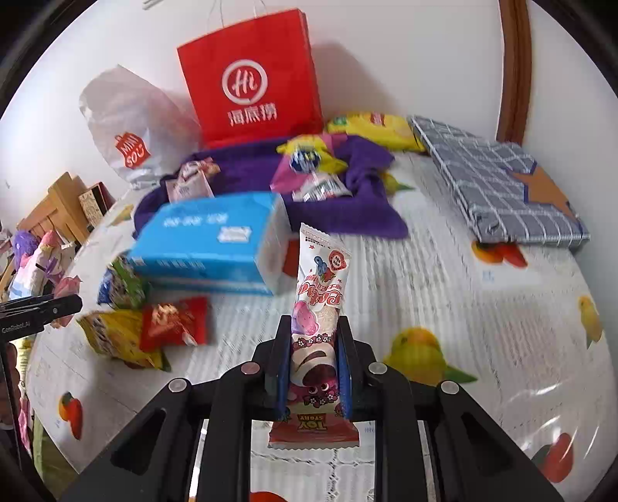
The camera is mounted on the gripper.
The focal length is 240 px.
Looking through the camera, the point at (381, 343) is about 17cm away.
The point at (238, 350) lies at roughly 18cm from the camera.
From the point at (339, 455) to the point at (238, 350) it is 11cm.
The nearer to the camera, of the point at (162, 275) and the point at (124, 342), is the point at (124, 342).
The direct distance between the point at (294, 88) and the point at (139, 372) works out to 43cm.
